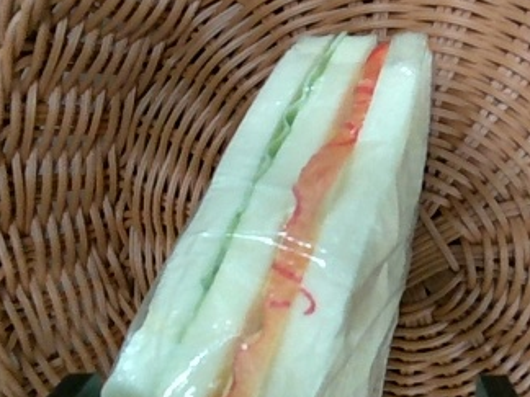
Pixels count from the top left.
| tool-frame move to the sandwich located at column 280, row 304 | Left: 0.2 cm; up: 2.5 cm; back: 0.9 cm. |
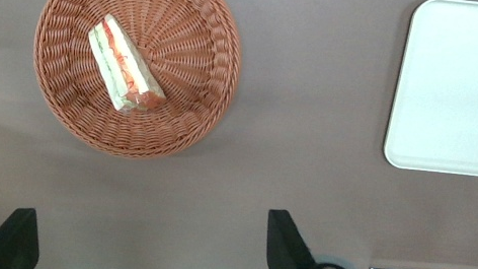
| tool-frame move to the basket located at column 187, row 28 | Right: 1.9 cm; up: 7.1 cm; forward: 43.5 cm. |
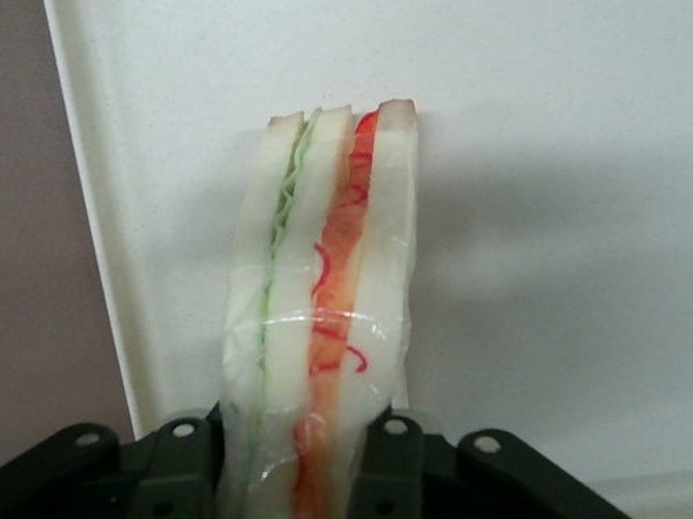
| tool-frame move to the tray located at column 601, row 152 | Right: 10.5 cm; up: 6.8 cm; forward: 5.0 cm. |
